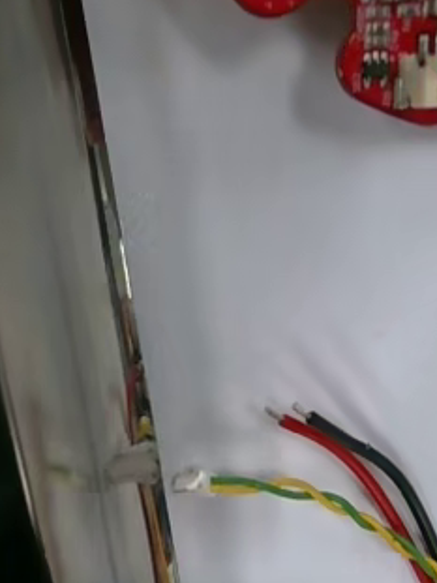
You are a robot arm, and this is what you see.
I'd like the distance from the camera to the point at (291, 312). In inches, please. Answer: 4.1
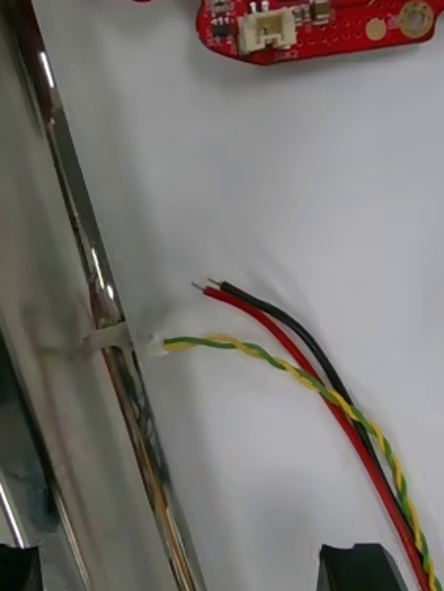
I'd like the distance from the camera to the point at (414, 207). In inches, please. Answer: 4.6
